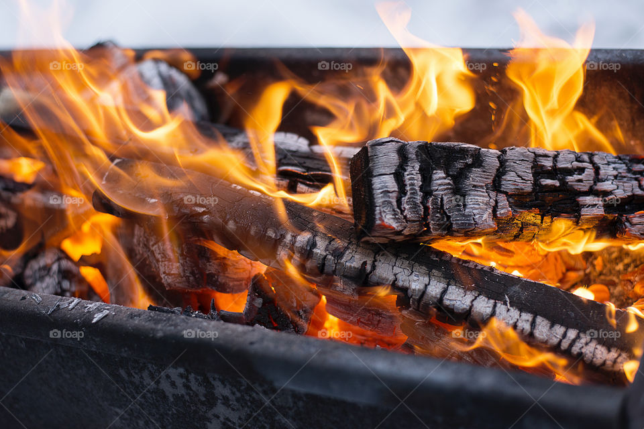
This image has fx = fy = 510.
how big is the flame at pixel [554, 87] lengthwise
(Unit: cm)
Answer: Along its longest axis, the flame at pixel [554, 87] measures 13.0 centimeters.
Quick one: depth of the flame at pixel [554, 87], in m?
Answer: Seen from the camera, the flame at pixel [554, 87] lies at a depth of 0.455 meters.
